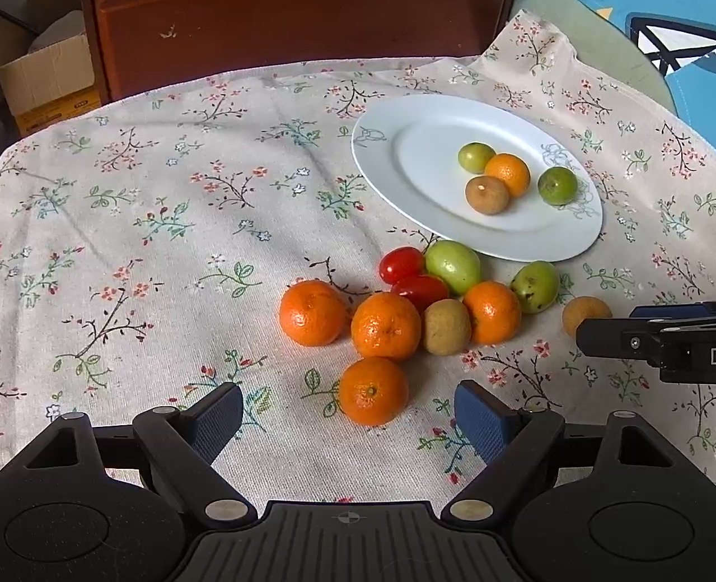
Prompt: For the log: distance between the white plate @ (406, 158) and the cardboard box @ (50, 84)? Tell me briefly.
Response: approx 41.9 centimeters

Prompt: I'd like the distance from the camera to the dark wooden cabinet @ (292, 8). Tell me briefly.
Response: Approximately 31.5 centimeters.

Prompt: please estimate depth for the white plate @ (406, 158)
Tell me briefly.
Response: I'd say 30.0 centimeters.

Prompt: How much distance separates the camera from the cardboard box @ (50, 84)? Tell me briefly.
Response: 34.2 centimeters from the camera.

